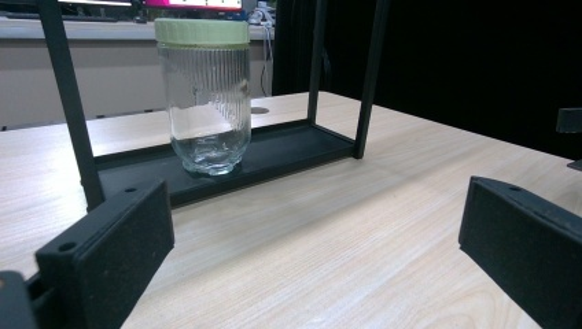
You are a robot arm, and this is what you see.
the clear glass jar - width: 7.0 cm
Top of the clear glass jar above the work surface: 15.1 cm
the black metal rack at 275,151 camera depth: 36.0 cm
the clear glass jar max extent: 13.3 cm
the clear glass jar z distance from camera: 23.7 cm
